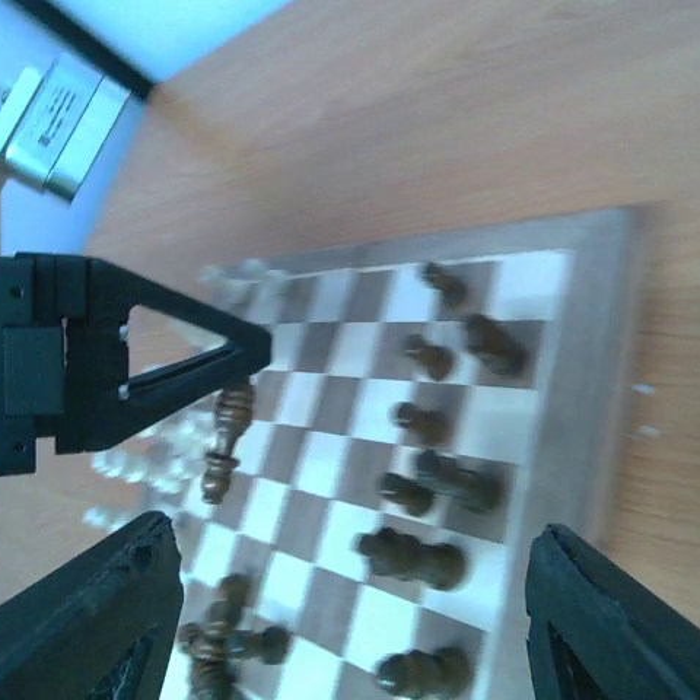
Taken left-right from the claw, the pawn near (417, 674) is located 0.8 inches right.
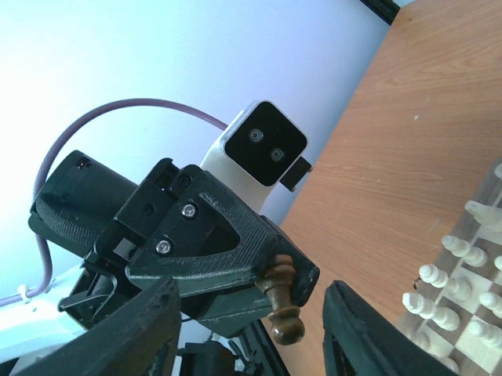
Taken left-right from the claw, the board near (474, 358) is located 6.6 inches right.
